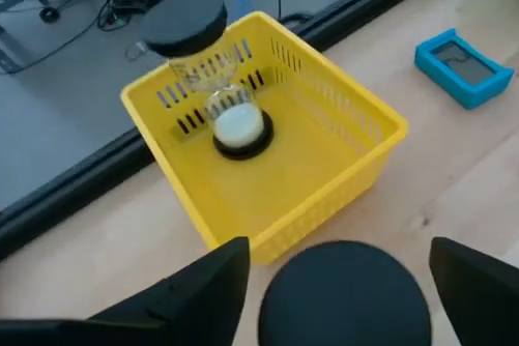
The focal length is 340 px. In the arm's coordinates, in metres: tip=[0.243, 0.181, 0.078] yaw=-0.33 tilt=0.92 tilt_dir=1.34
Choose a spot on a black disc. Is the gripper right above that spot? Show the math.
Black disc: at (341, 285)
Going straight down, the gripper lands at: (348, 304)
Offset right in the image ≈ 0.001 m
Offset up in the image ≈ -0.018 m, ignoring height (the point only appears above the landing spot because of the viewpoint)
Image right, in the arm's axes = (cos(yaw), sin(yaw)) = (cos(-0.33), sin(-0.33)) = (0.946, -0.324)
Image up, in the arm's axes = (-sin(yaw), cos(yaw)) = (0.324, 0.946)
Move = offset right * image right + offset up * image up = 0.001 * (0.946, -0.324) + (-0.018) * (0.324, 0.946) = (-0.005, -0.017) m
Goal = tip + move = (0.243, 0.181) + (-0.005, -0.017) = (0.238, 0.164) m
Length of the move = sqrt((-0.005)^2 + (-0.017)^2) = 0.018 m
Lined up (within 0.02 m)? 0.018 < 0.02, so yes
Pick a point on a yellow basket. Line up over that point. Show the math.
Yellow basket: at (265, 197)
Going straight down, the gripper lands at: (348, 304)
Offset right in the image ≈ -0.048 m
Offset up in the image ≈ 0.068 m
Image right, in the arm's axes = (cos(yaw), sin(yaw)) = (cos(-0.33), sin(-0.33)) = (0.946, -0.324)
Image up, in the arm's axes = (-sin(yaw), cos(yaw)) = (0.324, 0.946)
Move = offset right * image right + offset up * image up = -0.048 * (0.946, -0.324) + 0.068 * (0.324, 0.946) = (-0.023, 0.080) m
Goal = tip + move = (0.243, 0.181) + (-0.023, 0.080) = (0.220, 0.261) m
Length of the move = sqrt((-0.023)^2 + 0.080^2) = 0.083 m
Lined up already (within 0.02 m)? 0.083 >= 0.02, so no
